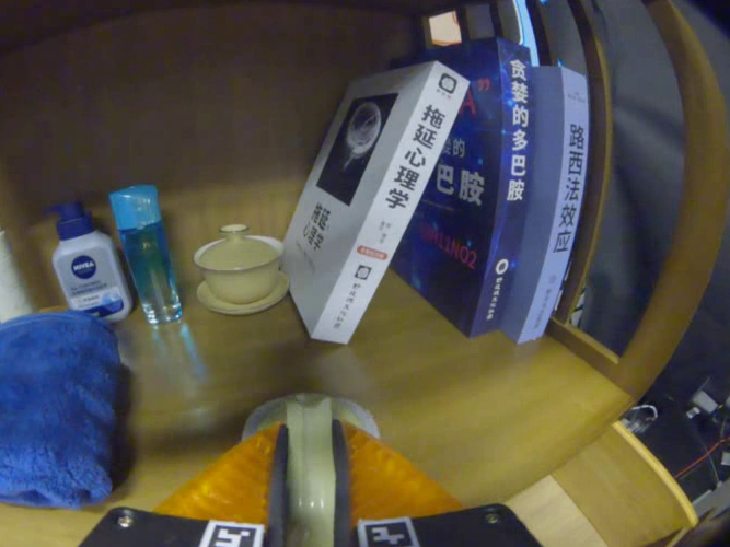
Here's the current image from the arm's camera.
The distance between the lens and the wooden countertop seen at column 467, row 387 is 9 in.
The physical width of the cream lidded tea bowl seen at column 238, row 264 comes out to 3 in.
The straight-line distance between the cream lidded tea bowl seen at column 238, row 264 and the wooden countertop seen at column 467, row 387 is 8 in.
